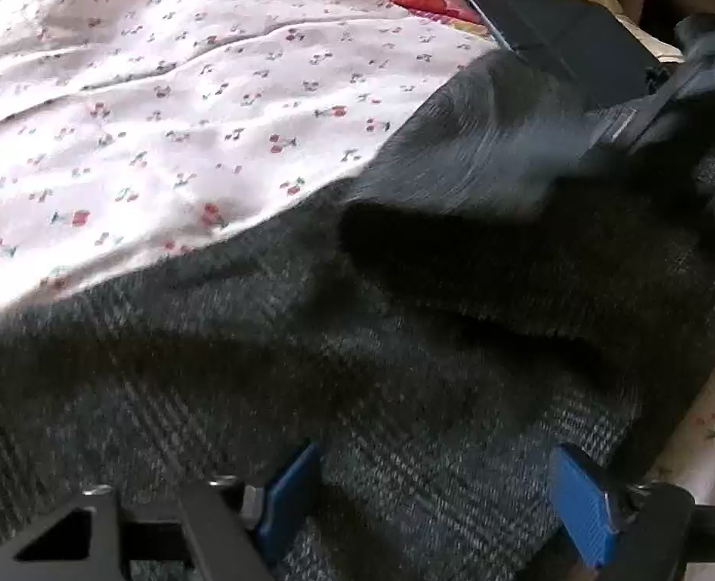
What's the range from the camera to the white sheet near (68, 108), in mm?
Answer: 317
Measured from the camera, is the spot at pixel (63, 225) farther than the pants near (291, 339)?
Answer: Yes
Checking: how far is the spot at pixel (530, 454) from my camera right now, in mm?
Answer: 165
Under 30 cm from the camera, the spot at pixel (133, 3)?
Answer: No
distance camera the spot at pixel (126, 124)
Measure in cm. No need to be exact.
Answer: 31
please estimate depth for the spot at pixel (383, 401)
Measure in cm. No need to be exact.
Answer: 18
